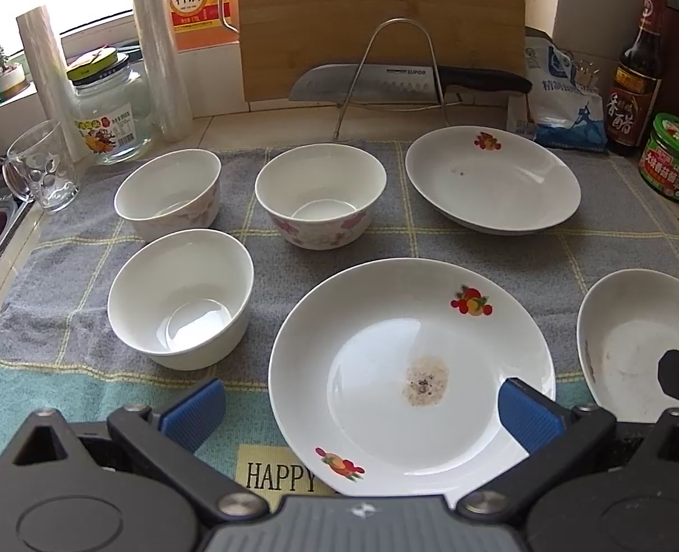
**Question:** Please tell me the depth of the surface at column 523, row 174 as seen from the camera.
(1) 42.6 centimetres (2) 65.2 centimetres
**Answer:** (1)

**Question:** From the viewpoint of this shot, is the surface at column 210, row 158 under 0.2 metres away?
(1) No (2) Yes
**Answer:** (1)

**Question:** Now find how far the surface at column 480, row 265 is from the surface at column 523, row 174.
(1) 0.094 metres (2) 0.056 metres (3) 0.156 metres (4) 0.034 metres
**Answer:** (3)

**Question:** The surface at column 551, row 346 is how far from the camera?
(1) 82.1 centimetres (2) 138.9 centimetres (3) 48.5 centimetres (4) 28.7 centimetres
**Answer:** (4)

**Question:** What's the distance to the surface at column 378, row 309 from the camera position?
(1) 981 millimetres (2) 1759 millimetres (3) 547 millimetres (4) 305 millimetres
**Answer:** (4)

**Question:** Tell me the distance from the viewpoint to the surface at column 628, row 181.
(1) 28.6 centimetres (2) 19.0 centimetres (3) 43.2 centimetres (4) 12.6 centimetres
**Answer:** (3)

